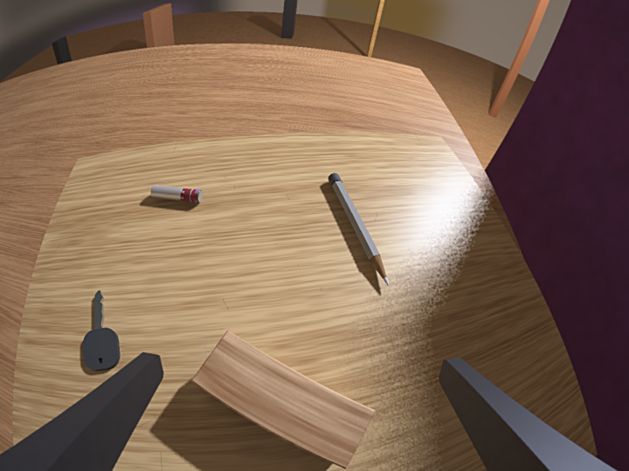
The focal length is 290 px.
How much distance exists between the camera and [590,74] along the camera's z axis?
313mm

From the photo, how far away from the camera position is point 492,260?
223 mm

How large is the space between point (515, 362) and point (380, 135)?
26.3 centimetres

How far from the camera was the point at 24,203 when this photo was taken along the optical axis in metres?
0.195

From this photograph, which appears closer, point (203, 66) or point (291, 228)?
point (291, 228)

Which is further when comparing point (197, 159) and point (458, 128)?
point (458, 128)

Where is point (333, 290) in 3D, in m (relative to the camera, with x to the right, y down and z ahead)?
(0.012, 0.036, 0.190)

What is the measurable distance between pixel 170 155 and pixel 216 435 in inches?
9.44

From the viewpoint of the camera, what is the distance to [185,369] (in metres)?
0.146

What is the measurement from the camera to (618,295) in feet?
0.910

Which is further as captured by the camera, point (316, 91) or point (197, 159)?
point (316, 91)

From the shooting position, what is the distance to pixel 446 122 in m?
0.364

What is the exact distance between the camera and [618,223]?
11.52 inches

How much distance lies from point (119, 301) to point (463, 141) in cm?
40.8

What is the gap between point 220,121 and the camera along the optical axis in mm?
294

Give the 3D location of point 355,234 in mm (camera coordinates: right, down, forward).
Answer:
(31, -1, 221)

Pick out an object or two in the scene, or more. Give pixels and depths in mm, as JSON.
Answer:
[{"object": "pencil", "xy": [358, 225], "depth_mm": 214}, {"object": "block", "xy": [284, 400], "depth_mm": 119}, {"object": "key", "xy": [100, 341], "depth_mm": 140}, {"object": "battery", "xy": [176, 194], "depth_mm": 212}]

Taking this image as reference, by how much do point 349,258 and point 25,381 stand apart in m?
0.256
